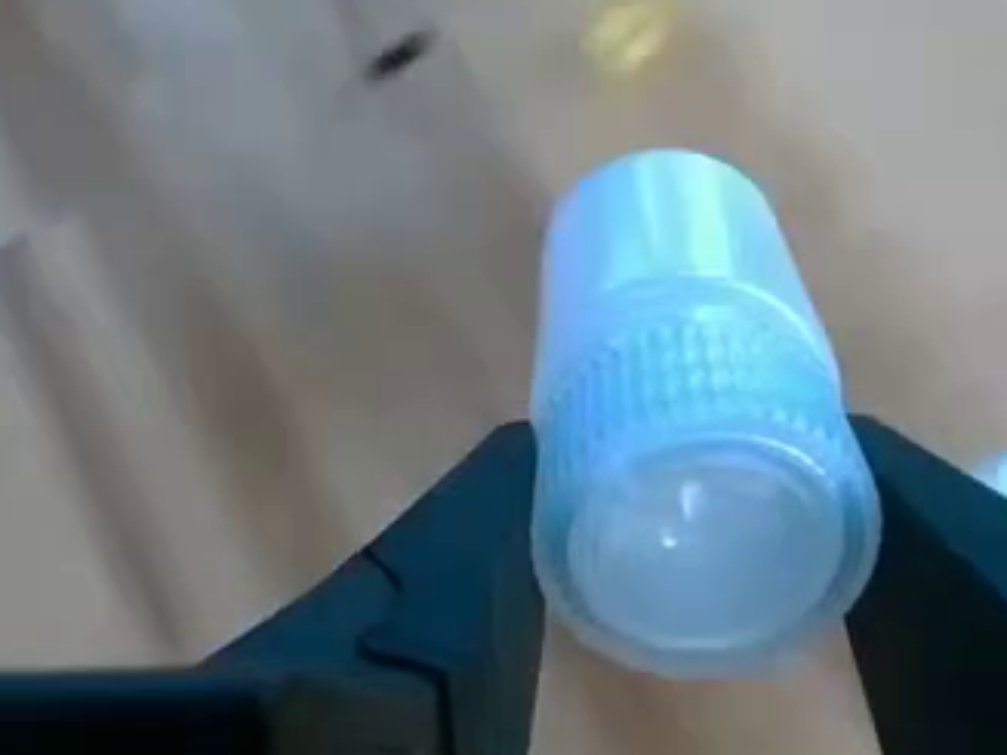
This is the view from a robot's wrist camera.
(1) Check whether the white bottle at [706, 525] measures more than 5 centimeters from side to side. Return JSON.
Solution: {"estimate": false}
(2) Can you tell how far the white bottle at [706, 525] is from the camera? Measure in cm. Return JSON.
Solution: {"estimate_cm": 8.5}
